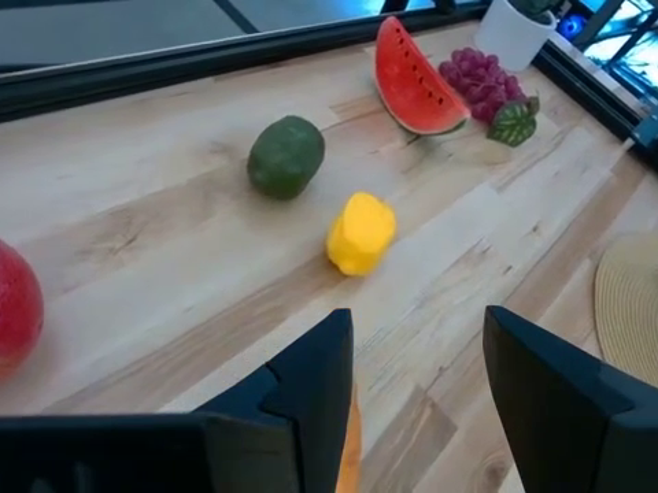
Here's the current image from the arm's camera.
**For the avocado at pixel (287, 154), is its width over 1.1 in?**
Yes

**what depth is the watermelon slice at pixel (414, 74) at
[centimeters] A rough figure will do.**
Around 45 cm.

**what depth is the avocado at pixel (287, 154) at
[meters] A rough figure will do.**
It's 0.33 m away.

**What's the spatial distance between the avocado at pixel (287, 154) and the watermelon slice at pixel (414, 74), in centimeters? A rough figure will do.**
Best guess: 19 cm.

